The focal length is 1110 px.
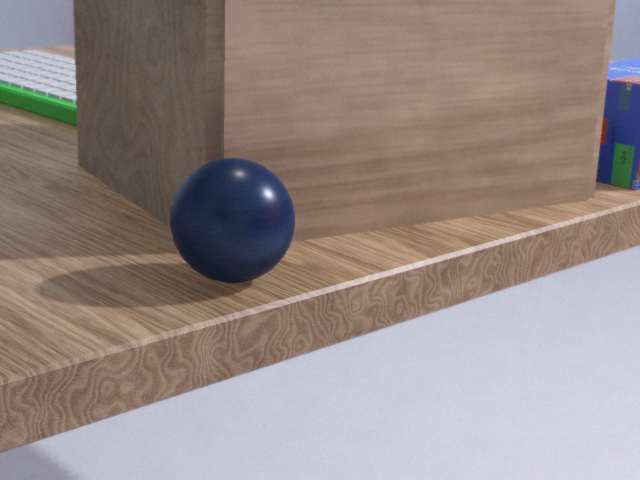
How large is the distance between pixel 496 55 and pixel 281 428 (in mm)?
1384

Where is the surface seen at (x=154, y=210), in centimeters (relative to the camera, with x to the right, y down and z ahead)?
(-9.0, -1.6, 60.4)

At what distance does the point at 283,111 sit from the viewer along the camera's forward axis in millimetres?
548

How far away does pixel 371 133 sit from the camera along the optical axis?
0.58 m

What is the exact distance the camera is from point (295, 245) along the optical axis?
0.57 m

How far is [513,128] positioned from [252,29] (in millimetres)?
176

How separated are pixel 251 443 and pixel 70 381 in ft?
4.80

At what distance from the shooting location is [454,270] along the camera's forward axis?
56.6 centimetres

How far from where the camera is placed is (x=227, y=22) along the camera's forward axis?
1.705 ft

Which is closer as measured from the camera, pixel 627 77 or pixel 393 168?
pixel 393 168

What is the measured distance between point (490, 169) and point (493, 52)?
6.6 centimetres

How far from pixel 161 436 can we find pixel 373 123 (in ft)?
4.54

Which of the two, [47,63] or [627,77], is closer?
[627,77]

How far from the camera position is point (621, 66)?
752 mm

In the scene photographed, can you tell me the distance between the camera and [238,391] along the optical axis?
2.05 meters

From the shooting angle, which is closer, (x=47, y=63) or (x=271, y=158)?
(x=271, y=158)

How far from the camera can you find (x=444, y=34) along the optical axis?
1.917ft

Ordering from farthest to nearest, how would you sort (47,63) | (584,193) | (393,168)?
(47,63)
(584,193)
(393,168)

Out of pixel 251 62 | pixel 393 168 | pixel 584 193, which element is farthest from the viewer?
pixel 584 193

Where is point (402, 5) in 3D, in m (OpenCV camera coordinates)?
(0.042, -0.120, 0.566)

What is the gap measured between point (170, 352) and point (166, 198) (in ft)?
0.50

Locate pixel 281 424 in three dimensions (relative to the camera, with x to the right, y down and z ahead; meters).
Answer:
(-0.067, 0.320, 1.927)

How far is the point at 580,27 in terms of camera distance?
2.069ft
